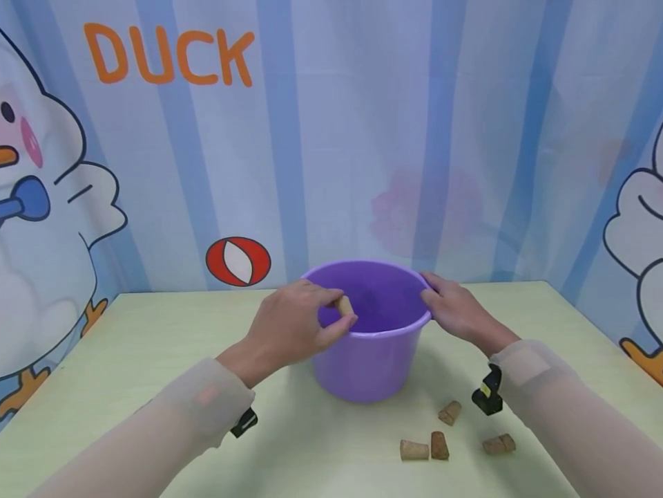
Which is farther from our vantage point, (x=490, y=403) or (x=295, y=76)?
(x=295, y=76)

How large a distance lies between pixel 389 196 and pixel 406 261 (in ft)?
0.572

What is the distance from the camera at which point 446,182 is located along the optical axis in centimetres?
70.2

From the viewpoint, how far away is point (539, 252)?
811 millimetres

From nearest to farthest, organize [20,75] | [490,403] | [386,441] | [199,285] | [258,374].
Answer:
[258,374]
[490,403]
[386,441]
[20,75]
[199,285]

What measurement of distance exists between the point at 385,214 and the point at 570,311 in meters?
0.429

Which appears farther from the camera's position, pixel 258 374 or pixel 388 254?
pixel 388 254

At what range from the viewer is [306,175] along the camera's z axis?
695 mm

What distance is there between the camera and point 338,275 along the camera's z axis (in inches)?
27.08

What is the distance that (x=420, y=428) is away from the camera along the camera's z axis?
19.89 inches

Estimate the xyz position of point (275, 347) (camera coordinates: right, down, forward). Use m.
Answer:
(-0.058, 0.112, 0.368)

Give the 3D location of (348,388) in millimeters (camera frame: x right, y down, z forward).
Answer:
(26, 231, 537)

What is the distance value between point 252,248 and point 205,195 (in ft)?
0.507

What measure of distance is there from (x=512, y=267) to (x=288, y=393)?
0.594 meters

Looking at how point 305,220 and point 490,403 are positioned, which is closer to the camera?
point 490,403

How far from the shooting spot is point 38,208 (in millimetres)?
531

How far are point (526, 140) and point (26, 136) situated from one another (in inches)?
32.91

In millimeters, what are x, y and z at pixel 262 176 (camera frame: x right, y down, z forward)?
(-135, -156, 688)

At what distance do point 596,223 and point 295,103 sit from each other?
61.5cm

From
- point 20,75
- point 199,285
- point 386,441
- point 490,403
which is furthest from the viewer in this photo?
point 199,285

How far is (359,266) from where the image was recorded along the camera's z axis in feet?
2.134

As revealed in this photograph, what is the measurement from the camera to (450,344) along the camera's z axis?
68.5 cm

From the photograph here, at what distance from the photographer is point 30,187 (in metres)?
0.517
